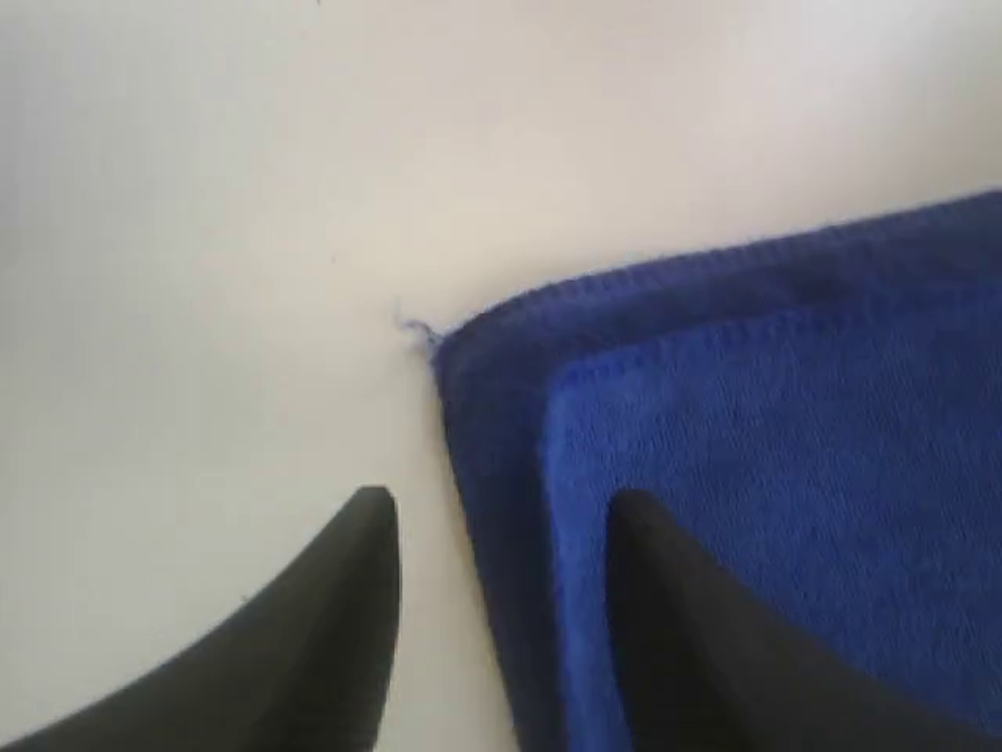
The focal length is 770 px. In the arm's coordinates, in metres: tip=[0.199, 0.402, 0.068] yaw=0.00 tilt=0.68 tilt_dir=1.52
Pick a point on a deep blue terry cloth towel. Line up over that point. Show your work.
Deep blue terry cloth towel: at (799, 387)
Spot straight below the gripper: (478, 566)
Gap right in the image ≈ 0.079 m
Gap up in the image ≈ 0.044 m
Image right, in the arm's axes = (cos(yaw), sin(yaw)) = (cos(0.00), sin(0.00)) = (1.000, 0.000)
Image up, in the arm's axes = (-sin(yaw), cos(yaw)) = (0.000, 1.000)
Move = gap right * image right + gap up * image up = 0.079 * (1.000, 0.000) + 0.044 * (0.000, 1.000) = (0.079, 0.044) m
Goal = tip + move = (0.199, 0.402) + (0.079, 0.044) = (0.278, 0.446) m
Distance to move = sqrt(0.079^2 + 0.044^2) = 0.090 m
Lined up to begin with (within 0.02 m)? 0.090 >= 0.02, so no
